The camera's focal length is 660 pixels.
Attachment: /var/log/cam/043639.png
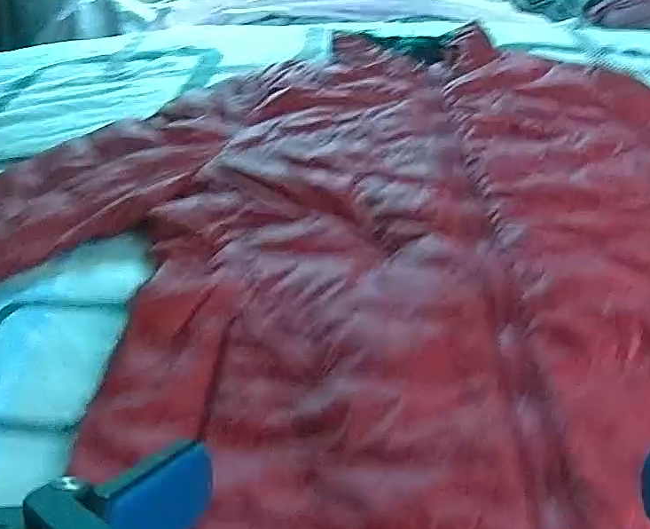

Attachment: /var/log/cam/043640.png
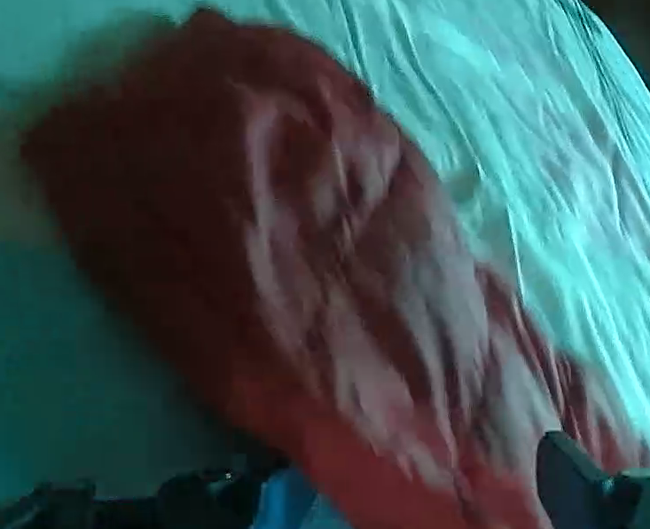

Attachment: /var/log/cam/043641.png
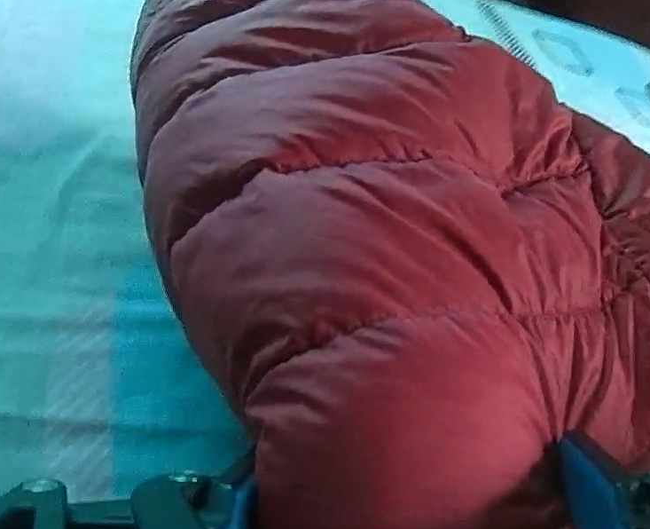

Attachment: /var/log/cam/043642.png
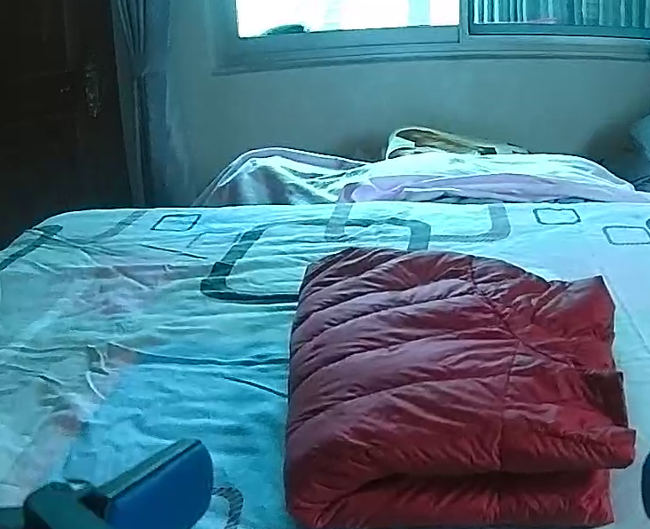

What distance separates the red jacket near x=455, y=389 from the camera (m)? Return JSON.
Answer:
{"value_m": 0.340}
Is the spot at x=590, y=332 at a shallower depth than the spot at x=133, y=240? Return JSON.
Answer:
{"value": true}
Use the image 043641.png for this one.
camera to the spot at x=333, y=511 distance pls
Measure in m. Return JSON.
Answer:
{"value_m": 0.111}
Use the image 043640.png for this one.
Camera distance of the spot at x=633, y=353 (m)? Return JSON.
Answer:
{"value_m": 0.306}
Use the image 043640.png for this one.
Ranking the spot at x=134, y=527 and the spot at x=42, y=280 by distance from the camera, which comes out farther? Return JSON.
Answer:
{"value": "spot at x=42, y=280"}
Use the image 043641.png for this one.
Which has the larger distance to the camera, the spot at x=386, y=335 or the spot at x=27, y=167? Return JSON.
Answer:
{"value": "spot at x=27, y=167"}
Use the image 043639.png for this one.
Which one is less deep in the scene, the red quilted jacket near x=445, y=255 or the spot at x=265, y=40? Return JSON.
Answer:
{"value": "red quilted jacket near x=445, y=255"}
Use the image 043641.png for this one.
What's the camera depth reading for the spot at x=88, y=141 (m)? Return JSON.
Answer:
{"value_m": 0.300}
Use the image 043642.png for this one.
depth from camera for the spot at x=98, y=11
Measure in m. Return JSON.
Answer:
{"value_m": 2.105}
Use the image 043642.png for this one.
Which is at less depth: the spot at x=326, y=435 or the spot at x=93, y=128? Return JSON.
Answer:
{"value": "spot at x=326, y=435"}
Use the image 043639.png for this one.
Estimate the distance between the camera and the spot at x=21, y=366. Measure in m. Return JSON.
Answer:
{"value_m": 0.362}
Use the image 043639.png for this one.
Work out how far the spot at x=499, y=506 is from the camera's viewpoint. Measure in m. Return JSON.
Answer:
{"value_m": 0.255}
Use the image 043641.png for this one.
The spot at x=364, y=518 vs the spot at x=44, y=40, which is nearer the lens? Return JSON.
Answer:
{"value": "spot at x=364, y=518"}
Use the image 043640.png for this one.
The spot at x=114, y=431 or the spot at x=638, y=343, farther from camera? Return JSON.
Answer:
{"value": "spot at x=638, y=343"}
